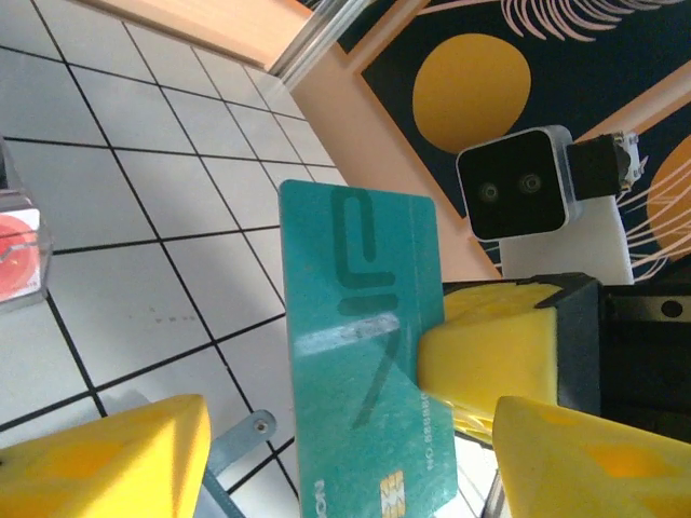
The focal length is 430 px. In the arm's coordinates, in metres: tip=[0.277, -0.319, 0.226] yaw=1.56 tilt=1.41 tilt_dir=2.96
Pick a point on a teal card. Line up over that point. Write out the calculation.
Teal card: pixel (361, 248)
Going straight down, the gripper lands at: (342, 420)
Gap right in the picture ≈ -0.014 m (measured parallel to the ground, though from here the point appears right of the landing spot)
Gap up in the picture ≈ 0.030 m
Picture right, in the arm's axes = (cos(yaw), sin(yaw)) = (cos(1.56), sin(1.56)) = (0.011, 1.000)
Picture up, in the arm's axes = (-sin(yaw), cos(yaw)) = (-1.000, 0.011)
Move = gap right × picture right + gap up × picture up = -0.014 × (0.011, 1.000) + 0.030 × (-1.000, 0.011) = (-0.030, -0.014) m
New position = tip + move = (0.277, -0.319) + (-0.030, -0.014) = (0.247, -0.333) m
Length of the move = √((-0.030)² + (-0.014)²) = 0.033 m
Already lined up (within 0.02 m)? 0.033 ≥ 0.02, so no
